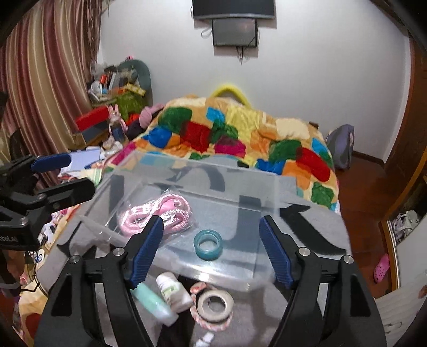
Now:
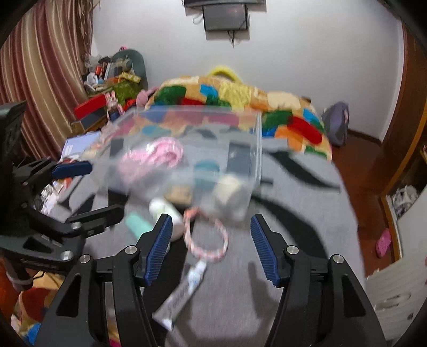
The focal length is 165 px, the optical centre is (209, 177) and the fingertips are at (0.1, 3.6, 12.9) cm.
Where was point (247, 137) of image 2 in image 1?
[258, 190]
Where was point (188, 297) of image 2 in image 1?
out of view
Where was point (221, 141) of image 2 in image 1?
[230, 194]
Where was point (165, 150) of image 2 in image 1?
[170, 210]
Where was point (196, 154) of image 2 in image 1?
[204, 211]
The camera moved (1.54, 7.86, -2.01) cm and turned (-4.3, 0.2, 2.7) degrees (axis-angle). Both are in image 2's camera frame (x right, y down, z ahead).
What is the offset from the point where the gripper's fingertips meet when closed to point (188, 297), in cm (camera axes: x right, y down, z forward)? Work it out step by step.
In image 1: out of view, so can't triangulate
Estimated depth ≈ 12.8 cm
Right of the camera ≈ -2.1 cm
Down from the camera ≈ 11.7 cm
Offset = (right, down, depth) - fingertips = (-2.1, 11.7, 12.8) - (0.1, 3.6, 12.9) = (-2.2, 8.1, -0.1) cm
If I closed now, would that point be between the fingertips? no
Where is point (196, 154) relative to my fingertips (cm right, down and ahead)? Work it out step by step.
In image 1: (204, 211)
Lens distortion: small
Without the rotation = (204, 211) rotated by (4.3, -0.2, -2.7) degrees = (205, 198)
Parallax in y = 198 - 154 = 44 px
Pixels from centre = 198 - 177 = 21 px
Depth = (focal length × move down - pixels from centre × move ahead) / parallax = (165 × 7.86 - 21 × (-2.01)) / 44 = (1296.9 - (-42.21)) / 44 = 1339.11 / 44 = 30.4 cm
Right of the camera = (x - centre x) × depth / focal length = (196 - 209) × 30.4 / 165 = -2.4 cm
Down from the camera = (y - centre y) × depth / focal length = (154 - 177) × 30.4 / 165 = -4.2 cm
Offset = (right, down, depth) - fingertips = (-2.4, -4.2, 30.4) - (0.1, 3.6, 12.9) = (-2.5, -7.8, 17.5) cm
If I closed now, would that point be between the fingertips? no
